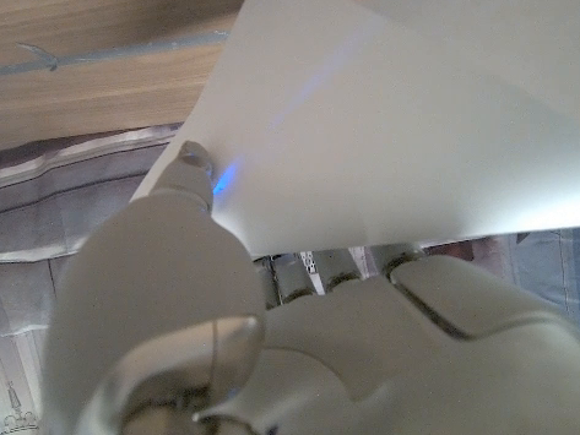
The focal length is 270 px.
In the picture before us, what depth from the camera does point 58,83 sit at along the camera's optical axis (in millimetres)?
312

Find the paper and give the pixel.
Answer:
(411,119)

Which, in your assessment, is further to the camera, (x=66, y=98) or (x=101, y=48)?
(x=66, y=98)

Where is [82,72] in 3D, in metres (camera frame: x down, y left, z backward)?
(-0.155, 0.242, -0.297)

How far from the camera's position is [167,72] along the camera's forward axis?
1.082 feet

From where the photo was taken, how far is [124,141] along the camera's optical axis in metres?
0.535

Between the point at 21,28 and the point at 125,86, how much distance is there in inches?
5.39

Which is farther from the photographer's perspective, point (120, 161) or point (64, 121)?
point (120, 161)

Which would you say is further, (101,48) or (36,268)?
(36,268)

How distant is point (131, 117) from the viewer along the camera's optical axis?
467 millimetres

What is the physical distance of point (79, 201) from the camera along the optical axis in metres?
0.532

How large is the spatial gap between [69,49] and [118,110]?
190 millimetres

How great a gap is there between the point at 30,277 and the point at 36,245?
83mm

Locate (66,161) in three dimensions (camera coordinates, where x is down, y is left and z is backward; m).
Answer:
(-0.110, 0.473, -0.530)

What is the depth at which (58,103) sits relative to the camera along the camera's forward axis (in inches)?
14.33

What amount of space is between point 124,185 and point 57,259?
227 mm

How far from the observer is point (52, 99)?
0.349 m

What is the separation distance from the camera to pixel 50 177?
0.535 metres
